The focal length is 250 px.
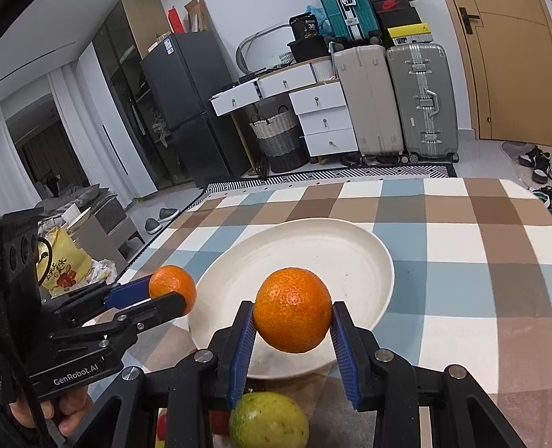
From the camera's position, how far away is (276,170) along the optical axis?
6.919ft

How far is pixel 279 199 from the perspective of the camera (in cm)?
48.1

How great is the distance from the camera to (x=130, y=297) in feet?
0.654

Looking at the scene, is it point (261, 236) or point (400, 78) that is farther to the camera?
point (400, 78)

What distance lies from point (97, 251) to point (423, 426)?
1600mm

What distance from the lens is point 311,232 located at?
13.08 inches

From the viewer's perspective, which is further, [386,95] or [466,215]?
[386,95]

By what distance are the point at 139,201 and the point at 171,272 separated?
389.4 centimetres

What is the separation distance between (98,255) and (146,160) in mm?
2129

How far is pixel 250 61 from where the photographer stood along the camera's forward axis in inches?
77.73

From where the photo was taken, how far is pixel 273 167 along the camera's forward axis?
210.5cm

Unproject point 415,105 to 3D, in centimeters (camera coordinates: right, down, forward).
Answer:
(85.6, -77.6, 127.1)

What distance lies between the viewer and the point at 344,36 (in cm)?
128.4

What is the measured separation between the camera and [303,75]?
149.9 centimetres

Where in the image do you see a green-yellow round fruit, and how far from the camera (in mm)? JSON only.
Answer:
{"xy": [268, 427], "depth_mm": 113}

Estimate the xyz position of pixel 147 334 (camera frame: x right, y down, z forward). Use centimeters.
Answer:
(-18.3, 14.9, 29.2)

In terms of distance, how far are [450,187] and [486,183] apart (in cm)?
7.2

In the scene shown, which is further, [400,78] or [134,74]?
[134,74]
